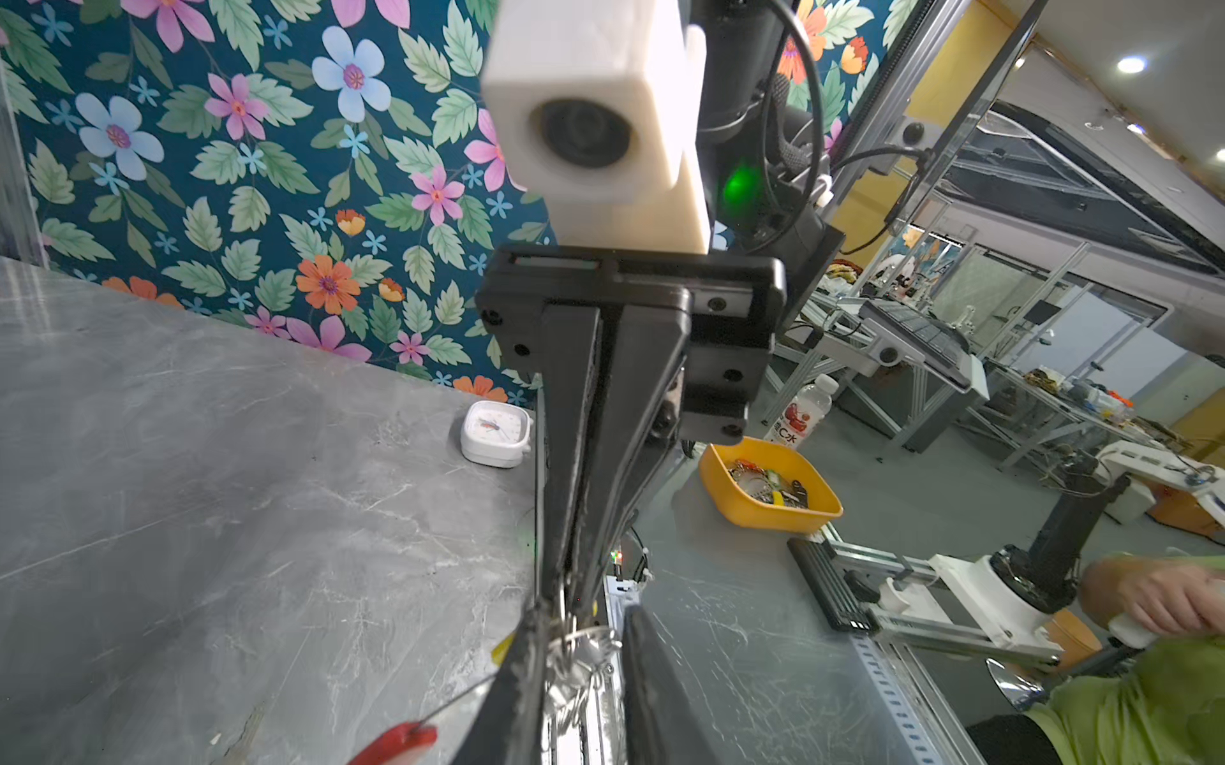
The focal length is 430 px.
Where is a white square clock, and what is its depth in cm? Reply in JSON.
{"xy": [496, 435], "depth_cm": 59.3}
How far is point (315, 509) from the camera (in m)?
0.448
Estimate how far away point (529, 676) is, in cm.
7.2
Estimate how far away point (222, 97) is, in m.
0.523
